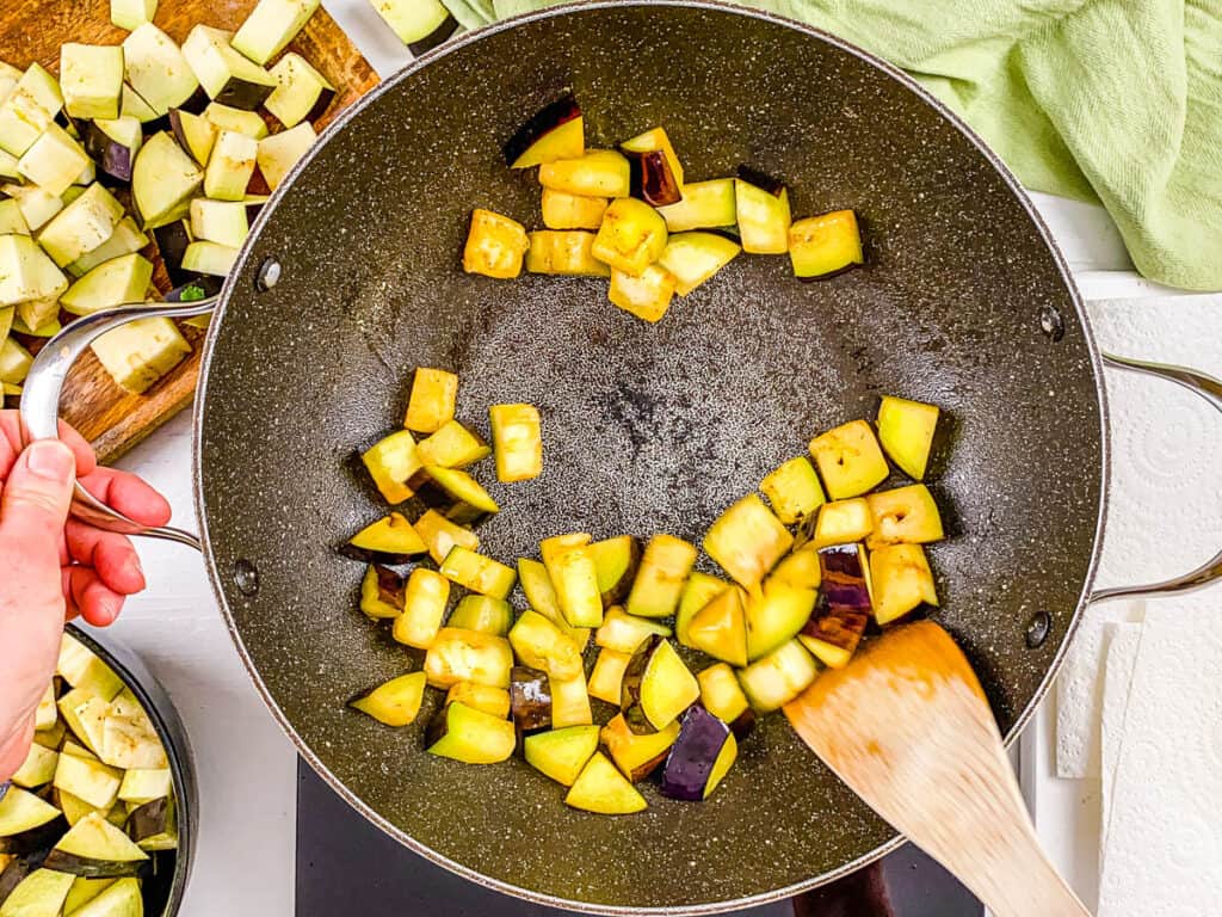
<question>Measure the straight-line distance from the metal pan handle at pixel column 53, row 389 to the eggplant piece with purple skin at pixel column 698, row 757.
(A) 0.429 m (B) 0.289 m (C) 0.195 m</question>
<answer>(B) 0.289 m</answer>
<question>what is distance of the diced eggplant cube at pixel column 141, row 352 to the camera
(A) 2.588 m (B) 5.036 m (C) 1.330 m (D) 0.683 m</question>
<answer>(D) 0.683 m</answer>
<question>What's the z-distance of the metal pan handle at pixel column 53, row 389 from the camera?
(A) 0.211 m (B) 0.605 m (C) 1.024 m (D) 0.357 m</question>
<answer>(B) 0.605 m</answer>
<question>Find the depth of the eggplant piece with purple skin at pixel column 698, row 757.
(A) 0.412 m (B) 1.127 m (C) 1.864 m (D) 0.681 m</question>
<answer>(D) 0.681 m</answer>
